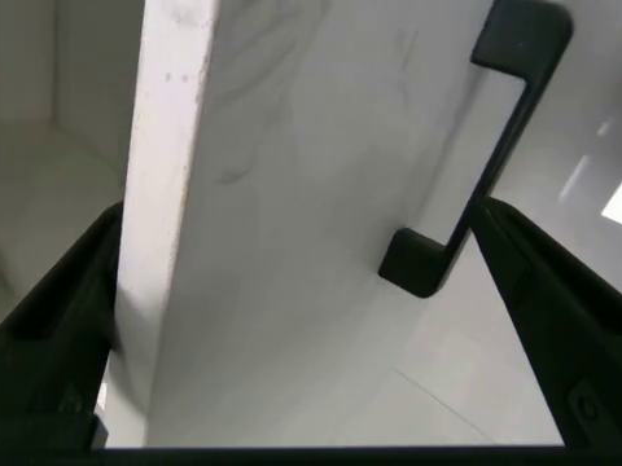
- What's the camera's distance to the spot at <472, 434>? In inches, please.
- Around 23.8 in
- Compute the depth of the spot at <506, 395> in camera coordinates. In inches, please.
- Around 22.3 in
- Find the depth of the spot at <498, 348>. In inches, please.
- Around 21.4 in
- How far is the spot at <511, 408> from where the picture was taken? In inches, please.
- Around 22.4 in
